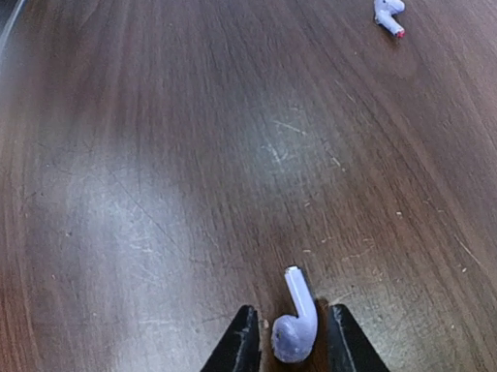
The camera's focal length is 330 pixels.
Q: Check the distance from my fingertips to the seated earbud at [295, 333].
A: Approximately 1 centimeter
